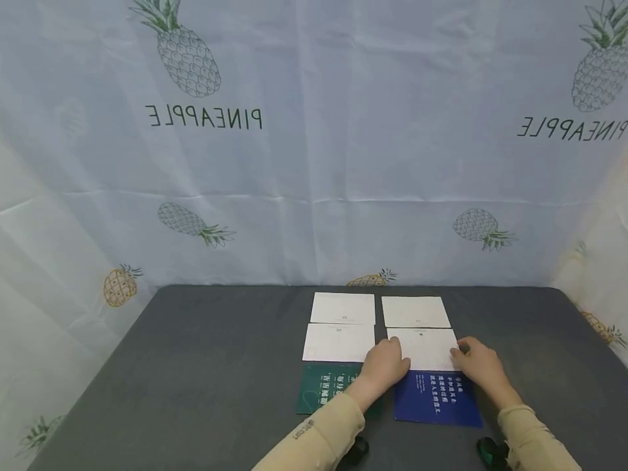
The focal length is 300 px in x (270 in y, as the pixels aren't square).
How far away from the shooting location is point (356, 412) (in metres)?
0.41

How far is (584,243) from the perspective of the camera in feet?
1.98

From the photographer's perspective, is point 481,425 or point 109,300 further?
point 109,300

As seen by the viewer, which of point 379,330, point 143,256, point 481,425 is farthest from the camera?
point 143,256

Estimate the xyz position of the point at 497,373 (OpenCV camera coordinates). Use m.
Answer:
(0.292, 0.245, 0.450)

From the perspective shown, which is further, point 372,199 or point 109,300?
point 109,300

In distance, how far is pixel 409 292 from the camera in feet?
2.34

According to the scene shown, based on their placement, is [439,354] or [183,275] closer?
[439,354]

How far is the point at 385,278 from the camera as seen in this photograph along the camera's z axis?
0.72m

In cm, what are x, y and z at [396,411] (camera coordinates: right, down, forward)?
(14.0, 33.0, 49.4)

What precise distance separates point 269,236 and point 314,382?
0.33 m

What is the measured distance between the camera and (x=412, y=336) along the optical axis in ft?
1.99

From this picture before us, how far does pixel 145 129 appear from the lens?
0.54m

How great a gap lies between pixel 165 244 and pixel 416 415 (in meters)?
0.62

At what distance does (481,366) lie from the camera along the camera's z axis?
0.46 metres

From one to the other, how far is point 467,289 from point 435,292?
0.09m

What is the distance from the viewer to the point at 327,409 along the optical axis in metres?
0.41

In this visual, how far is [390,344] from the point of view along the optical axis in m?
0.53

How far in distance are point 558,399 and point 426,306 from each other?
0.29 meters

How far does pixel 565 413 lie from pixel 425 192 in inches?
18.86

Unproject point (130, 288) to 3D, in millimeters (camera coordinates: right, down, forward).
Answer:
(-458, 148, 814)

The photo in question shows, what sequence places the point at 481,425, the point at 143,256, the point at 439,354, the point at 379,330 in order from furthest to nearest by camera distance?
the point at 143,256 > the point at 379,330 > the point at 439,354 > the point at 481,425

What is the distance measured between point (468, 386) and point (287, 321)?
374 millimetres
